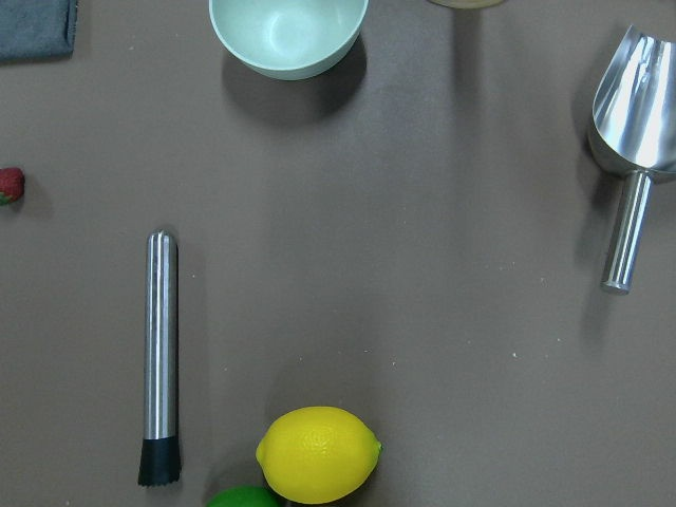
Q: Measure the straight-line distance from the spot at pixel (254, 270) to the spot at pixel (355, 179). Give it in centimetres. Format: JSON
A: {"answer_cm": 12.0}
Q: Please report the distance between the lens and the spot at pixel (254, 270). Give it in centimetres. Format: JSON
A: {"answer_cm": 42.5}
Q: Does the spot at pixel (355, 179) sit beyond the 70 centimetres mark from the camera? Format: JSON
A: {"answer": false}
Q: Determine the distance from the spot at pixel (281, 33) to the spot at pixel (93, 165). Give it in centimetres. Format: JSON
A: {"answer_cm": 21.4}
Q: Where along the depth axis is the spot at pixel (66, 44), counting from the camera? Give it in centimetres. Format: JSON
A: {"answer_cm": 47.0}
Q: For this image, determine the depth of the spot at pixel (93, 165). Give it in centimetres. Format: JSON
A: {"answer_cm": 45.7}
Q: What depth would a depth sensor at the camera report for the spot at pixel (281, 33)? Give it in centimetres. Format: JSON
A: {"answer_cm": 45.1}
